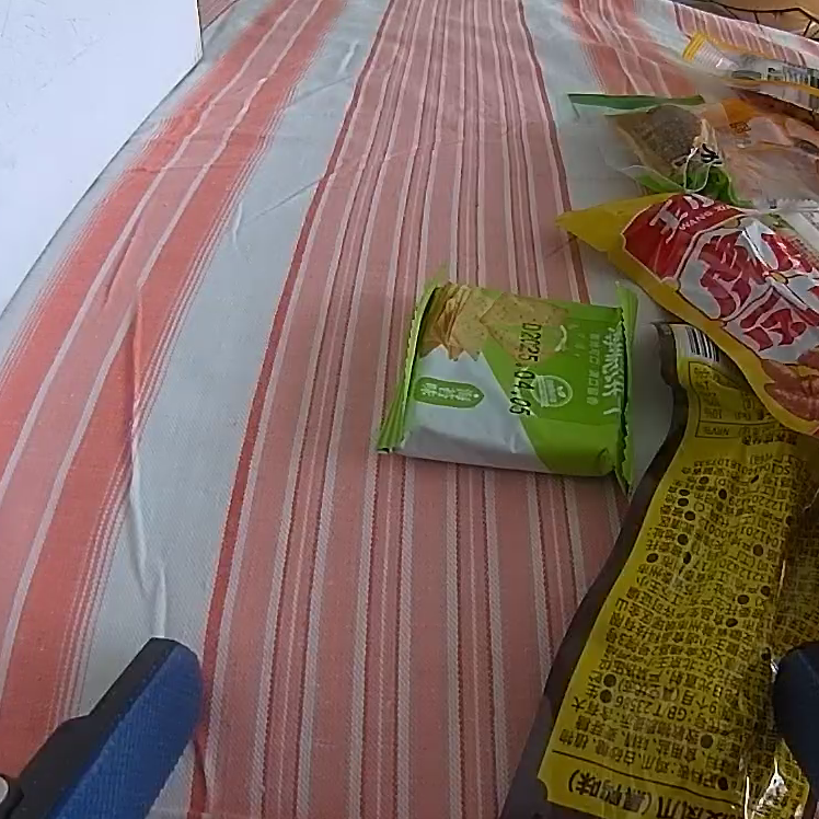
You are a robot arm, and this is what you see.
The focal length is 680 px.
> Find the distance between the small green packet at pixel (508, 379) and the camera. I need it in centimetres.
It's about 14.8 centimetres away.
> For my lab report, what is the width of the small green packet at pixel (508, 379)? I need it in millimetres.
It's about 51 millimetres across.
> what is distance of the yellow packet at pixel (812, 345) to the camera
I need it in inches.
I'd estimate 5.6 inches.
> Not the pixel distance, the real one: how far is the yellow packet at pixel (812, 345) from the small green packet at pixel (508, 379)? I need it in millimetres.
It comes to 72 millimetres.
